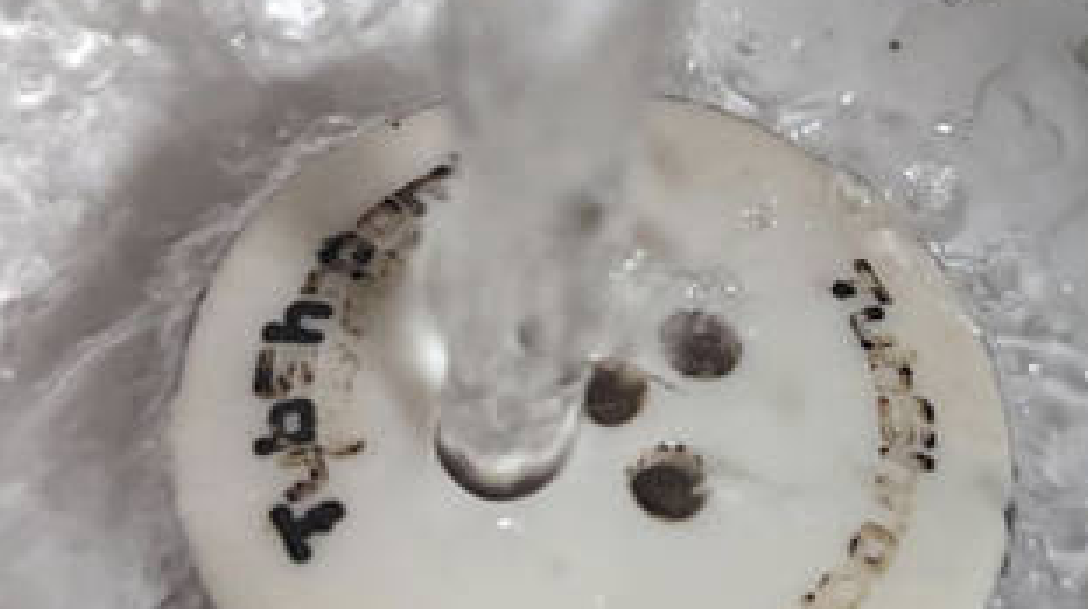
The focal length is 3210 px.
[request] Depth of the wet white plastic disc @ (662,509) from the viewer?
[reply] 27.3 cm.
